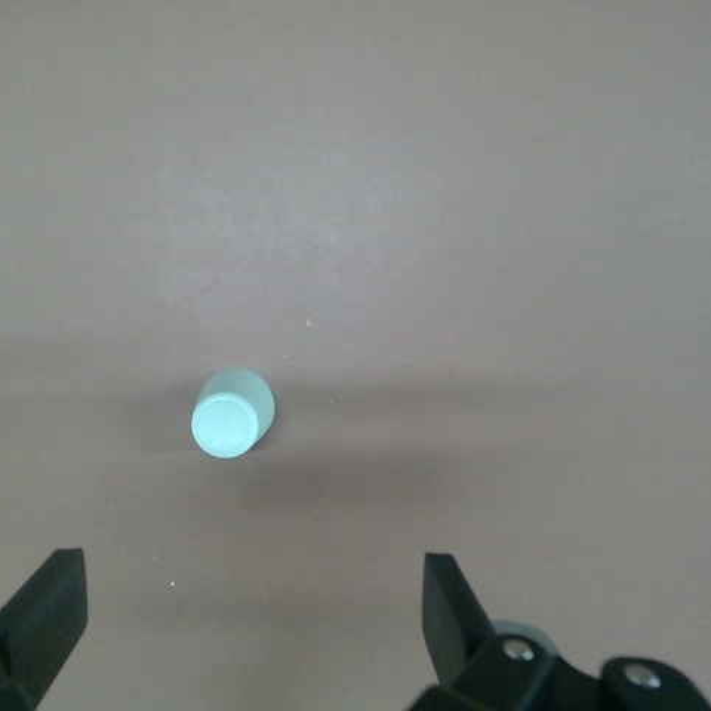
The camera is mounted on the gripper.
would 10 cm of forward travel leave the gripper short of the light blue cup at (233, 414)
Answer:
Yes.
Compared with the jaws, is the light blue cup at (233, 414) on the left or the right?
Answer:
left
